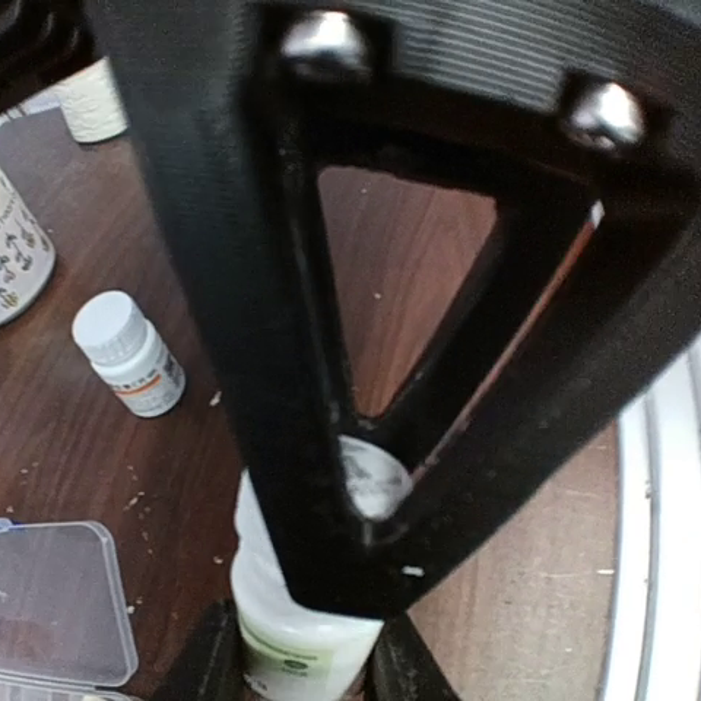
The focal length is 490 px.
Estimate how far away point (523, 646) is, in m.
0.144
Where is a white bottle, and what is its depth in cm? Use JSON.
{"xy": [305, 656], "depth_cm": 6.9}
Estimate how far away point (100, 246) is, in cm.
31.9
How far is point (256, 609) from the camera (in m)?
0.070
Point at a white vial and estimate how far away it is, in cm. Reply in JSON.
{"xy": [114, 335], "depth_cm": 18.6}
